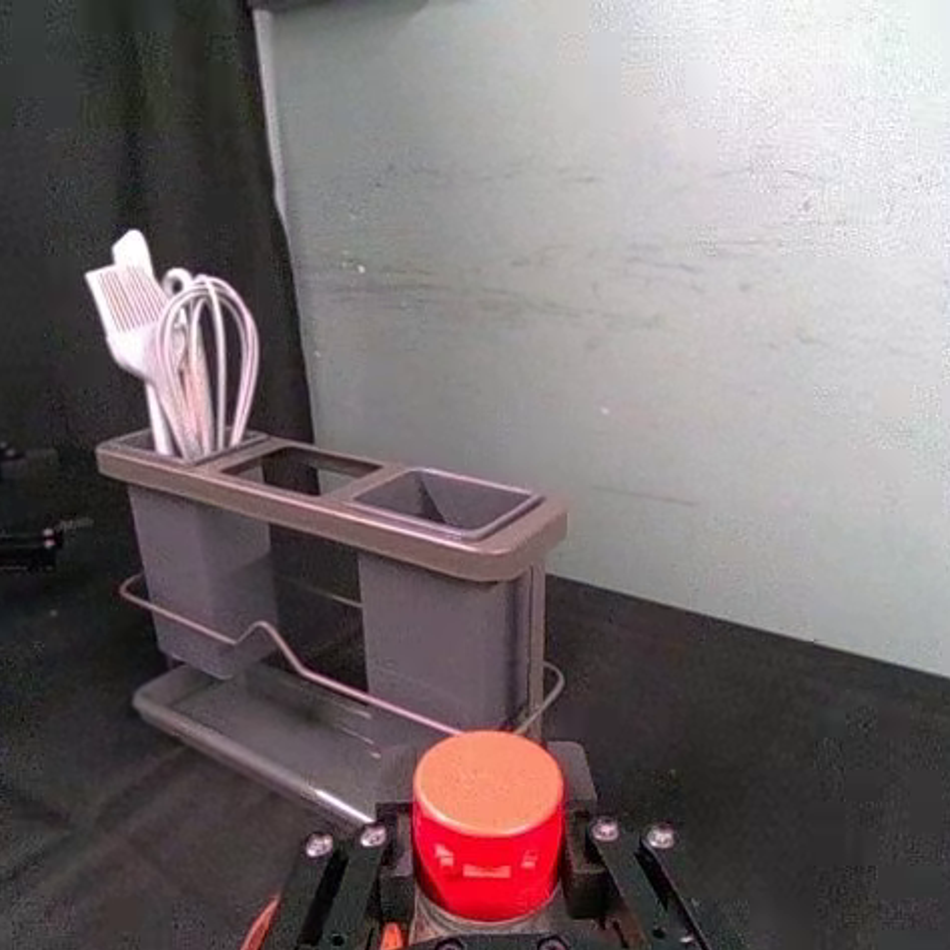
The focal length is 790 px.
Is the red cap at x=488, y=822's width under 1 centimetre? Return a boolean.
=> false
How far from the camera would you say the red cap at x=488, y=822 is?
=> approx. 4.8 inches
